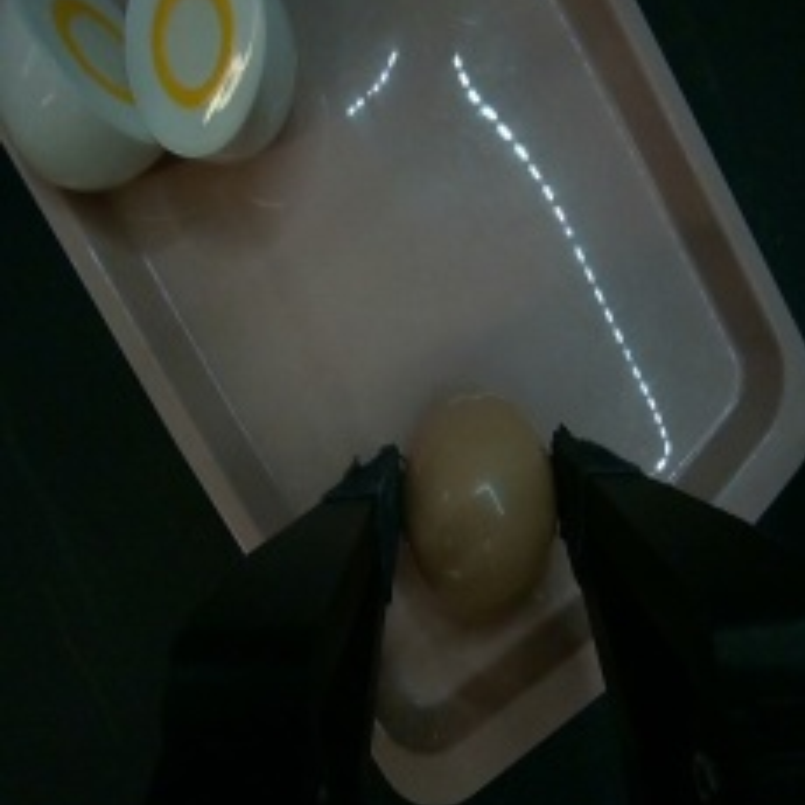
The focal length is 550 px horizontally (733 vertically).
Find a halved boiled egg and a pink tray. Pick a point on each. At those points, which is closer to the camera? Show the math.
Halved boiled egg: at (134, 54), depth: about 12.8 cm
Pink tray: at (666, 271), depth: about 16.2 cm
Comparison: 12.8 < 16.2
Closer to the camera: halved boiled egg
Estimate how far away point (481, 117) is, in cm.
16.0
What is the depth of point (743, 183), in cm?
16.4
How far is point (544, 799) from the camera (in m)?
0.163
